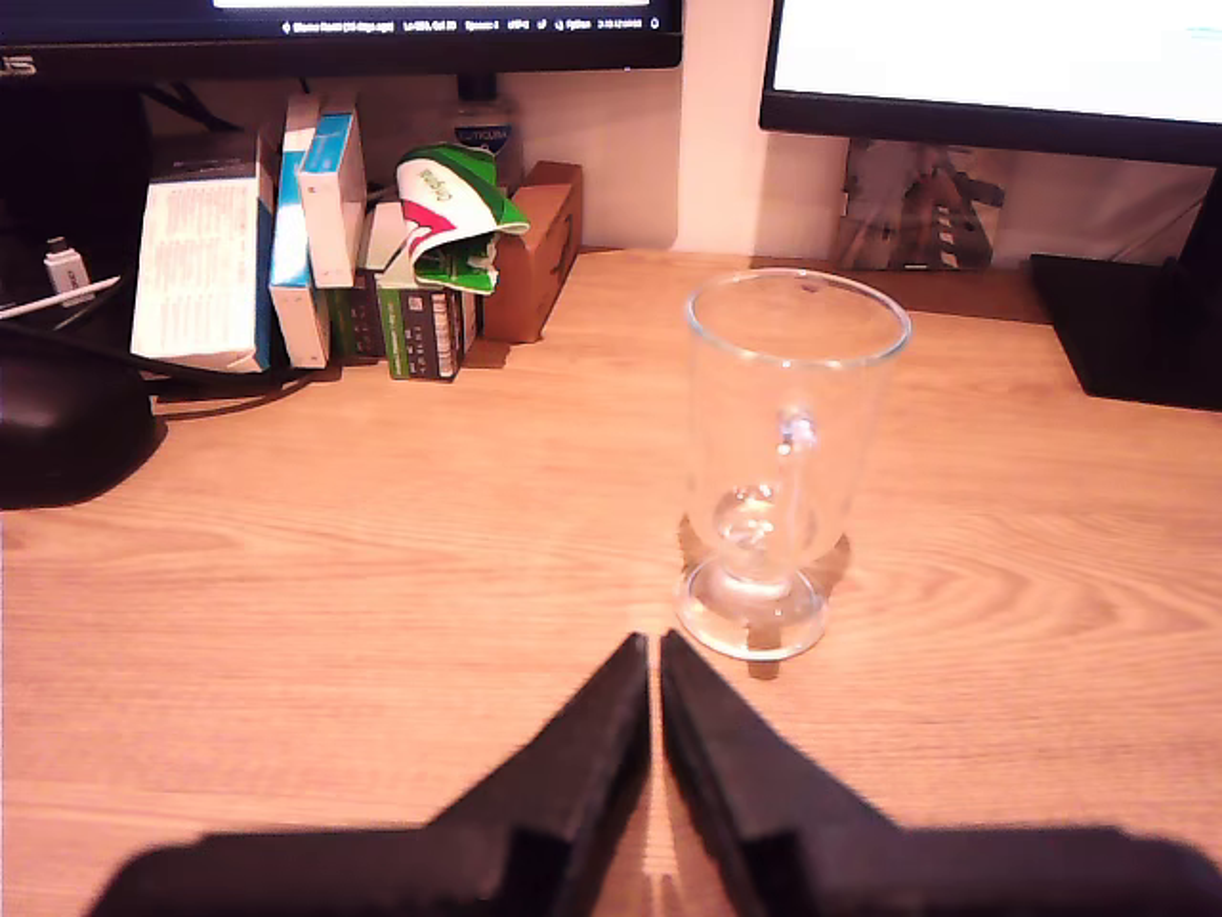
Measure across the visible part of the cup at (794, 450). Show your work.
Actual size ≈ 12.5 cm
Opposite edges: (789, 655), (799, 269)
Apparent size = √((799 - 789)² + (655 - 269)²) = 386 px
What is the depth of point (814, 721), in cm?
26.4
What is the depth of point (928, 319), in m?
0.508
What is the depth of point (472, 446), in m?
0.379
